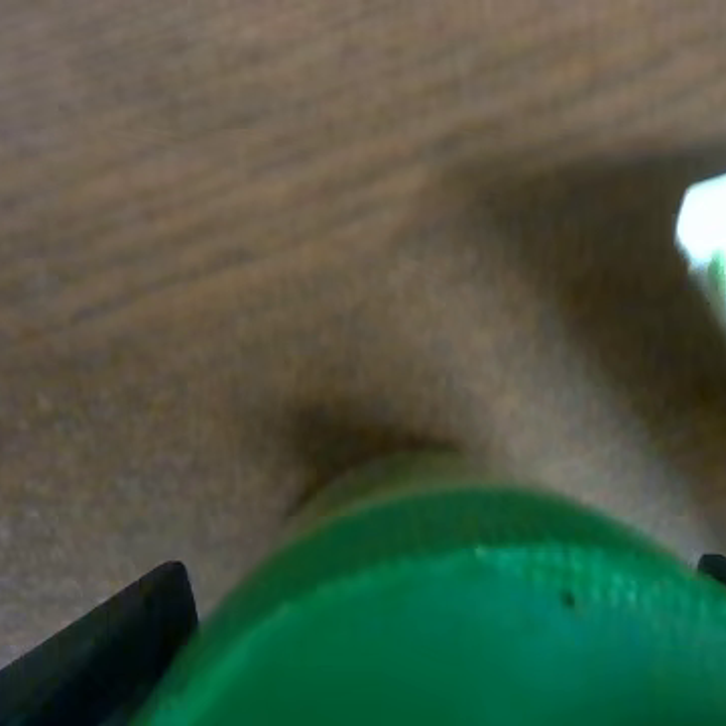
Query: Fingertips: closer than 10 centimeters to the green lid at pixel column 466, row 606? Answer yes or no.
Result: yes
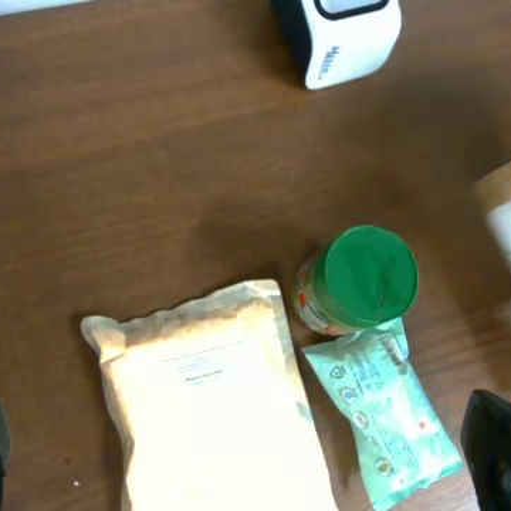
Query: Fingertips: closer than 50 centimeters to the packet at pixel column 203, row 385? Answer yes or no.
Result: yes
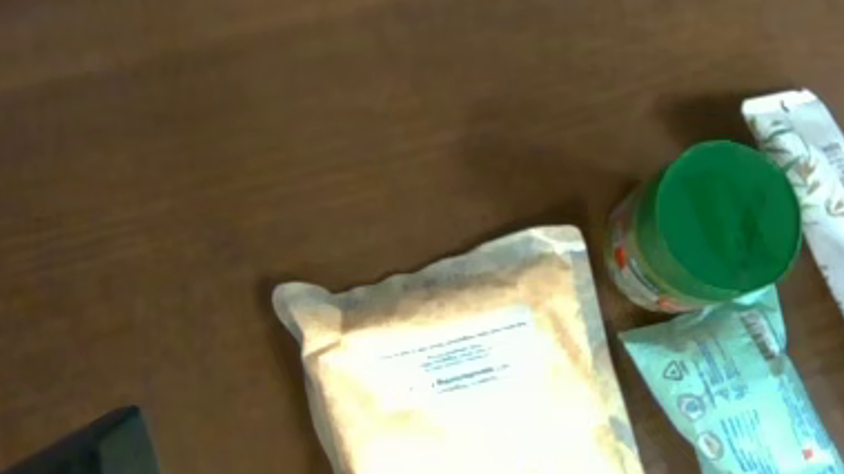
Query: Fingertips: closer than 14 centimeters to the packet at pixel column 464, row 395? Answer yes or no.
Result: no
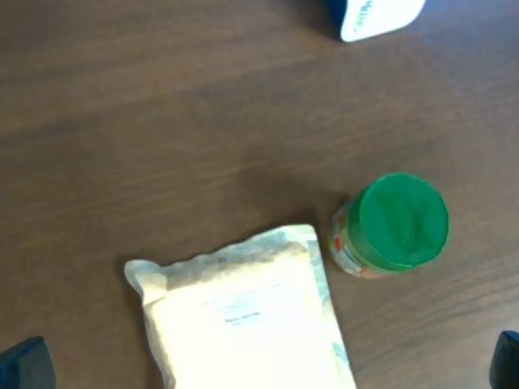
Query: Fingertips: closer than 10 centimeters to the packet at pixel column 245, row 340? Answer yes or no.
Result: no
